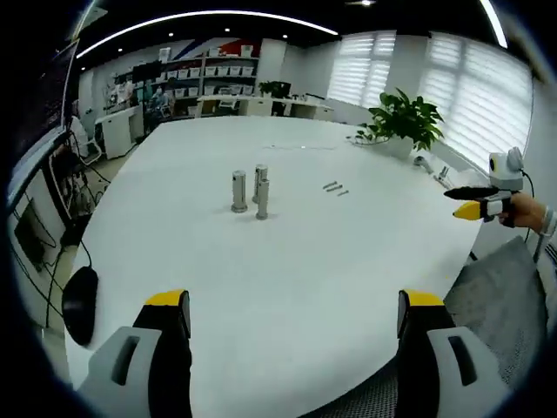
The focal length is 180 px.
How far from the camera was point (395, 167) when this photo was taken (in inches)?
33.11

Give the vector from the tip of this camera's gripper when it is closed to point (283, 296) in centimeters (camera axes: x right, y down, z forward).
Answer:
(-1.3, 3.8, 8.3)

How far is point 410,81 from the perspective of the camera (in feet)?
6.502

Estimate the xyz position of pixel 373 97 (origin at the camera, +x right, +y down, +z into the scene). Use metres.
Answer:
(1.603, -2.244, 2.815)

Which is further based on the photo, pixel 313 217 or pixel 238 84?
pixel 238 84

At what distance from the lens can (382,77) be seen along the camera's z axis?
250.2 centimetres

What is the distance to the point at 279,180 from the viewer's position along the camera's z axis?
1.401 feet

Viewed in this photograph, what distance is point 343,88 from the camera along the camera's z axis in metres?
3.544

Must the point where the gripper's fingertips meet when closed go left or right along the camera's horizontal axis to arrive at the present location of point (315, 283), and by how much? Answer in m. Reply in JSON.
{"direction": "right", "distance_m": 0.028}

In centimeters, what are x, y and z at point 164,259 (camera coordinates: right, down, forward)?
(-15.9, 5.8, 18.8)

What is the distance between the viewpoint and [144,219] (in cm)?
22.3

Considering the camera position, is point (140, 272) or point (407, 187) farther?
point (407, 187)

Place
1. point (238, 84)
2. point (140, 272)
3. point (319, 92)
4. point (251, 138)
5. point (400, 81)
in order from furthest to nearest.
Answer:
point (319, 92)
point (238, 84)
point (400, 81)
point (251, 138)
point (140, 272)

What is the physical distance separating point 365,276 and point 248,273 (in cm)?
17.0

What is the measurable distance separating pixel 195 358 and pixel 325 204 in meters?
0.357

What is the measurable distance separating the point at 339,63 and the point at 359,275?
526.0cm

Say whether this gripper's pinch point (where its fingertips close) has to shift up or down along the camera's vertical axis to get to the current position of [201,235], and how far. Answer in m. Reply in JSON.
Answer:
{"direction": "up", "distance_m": 0.027}

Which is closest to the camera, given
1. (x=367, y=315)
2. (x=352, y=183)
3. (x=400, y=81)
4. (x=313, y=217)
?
(x=367, y=315)

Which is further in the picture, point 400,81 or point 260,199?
point 400,81

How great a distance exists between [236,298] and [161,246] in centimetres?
12.6

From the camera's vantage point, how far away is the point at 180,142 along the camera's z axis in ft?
1.635

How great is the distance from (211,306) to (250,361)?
0.071 metres

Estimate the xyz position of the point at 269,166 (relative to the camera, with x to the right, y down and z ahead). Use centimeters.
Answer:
(-5.8, -12.2, 47.9)

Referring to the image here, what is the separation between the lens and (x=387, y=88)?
245.3cm

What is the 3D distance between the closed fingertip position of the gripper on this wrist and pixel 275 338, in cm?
8.1

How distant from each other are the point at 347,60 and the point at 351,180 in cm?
470.1

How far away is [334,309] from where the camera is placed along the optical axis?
198 millimetres
